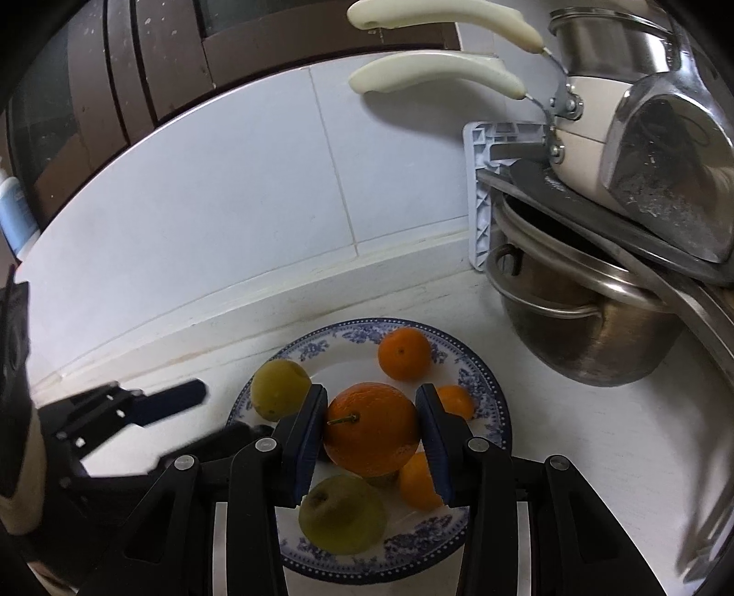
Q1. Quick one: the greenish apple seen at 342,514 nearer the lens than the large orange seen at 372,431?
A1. No.

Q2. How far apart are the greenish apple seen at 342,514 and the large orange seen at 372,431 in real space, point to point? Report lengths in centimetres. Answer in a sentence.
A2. The vector from the greenish apple seen at 342,514 to the large orange seen at 372,431 has a length of 6.4cm.

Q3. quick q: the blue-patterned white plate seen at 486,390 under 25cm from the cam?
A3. Yes.

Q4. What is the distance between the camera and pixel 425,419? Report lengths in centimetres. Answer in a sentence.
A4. Relative to the camera, pixel 425,419 sits at a depth of 10.0cm.

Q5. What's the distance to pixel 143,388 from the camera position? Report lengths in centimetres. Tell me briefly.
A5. In this image, the depth of pixel 143,388 is roughly 26.7cm.

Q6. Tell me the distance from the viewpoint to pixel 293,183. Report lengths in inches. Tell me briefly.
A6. Measured from the camera, pixel 293,183 is 8.7in away.

